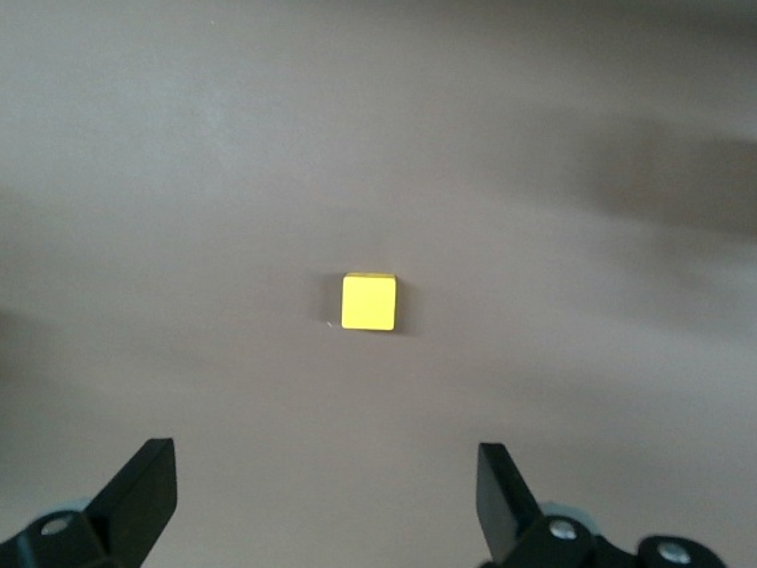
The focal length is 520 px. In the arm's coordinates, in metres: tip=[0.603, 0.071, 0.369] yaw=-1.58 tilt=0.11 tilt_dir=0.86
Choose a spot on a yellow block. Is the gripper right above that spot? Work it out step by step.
Yellow block: at (369, 298)
Where the gripper would land: (379, 315)
Offset right in the picture ≈ -0.010 m
Offset up in the picture ≈ 0.016 m
Picture right, in the arm's axes = (cos(yaw), sin(yaw)) = (cos(-1.58), sin(-1.58)) = (-0.009, -1.000)
Picture up, in the arm's axes = (-sin(yaw), cos(yaw)) = (1.000, -0.009)
Move = offset right × picture right + offset up × picture up = -0.010 × (-0.009, -1.000) + 0.016 × (1.000, -0.009) = (0.016, 0.010) m
Goal = tip + move = (0.603, 0.071) + (0.016, 0.010) = (0.619, 0.081) m
Length of the move = √(0.016² + 0.010²) = 0.019 m
Lined up (within 0.02 m)? 0.019 < 0.02, so yes
